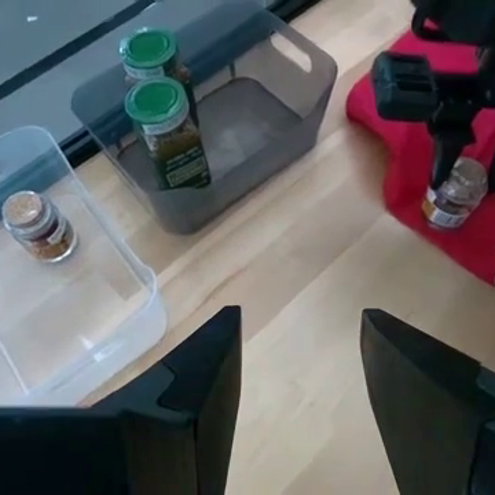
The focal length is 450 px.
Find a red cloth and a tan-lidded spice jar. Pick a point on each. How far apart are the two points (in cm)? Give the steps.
Red cloth: at (468, 242), depth ≈ 38.4 cm
Tan-lidded spice jar: at (40, 227), depth ≈ 35.0 cm
Gap across the image ≈ 35.4 cm
Depth gap = 38.4 - 35.0 = 3.4 cm
Distance = √(gap across the image² + depth gap²) = √(35.4² + 3.4²) = 35.6 cm
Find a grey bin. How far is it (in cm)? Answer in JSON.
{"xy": [263, 73], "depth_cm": 46.8}
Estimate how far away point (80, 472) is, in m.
0.036
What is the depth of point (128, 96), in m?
0.326
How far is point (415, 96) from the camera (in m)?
0.273
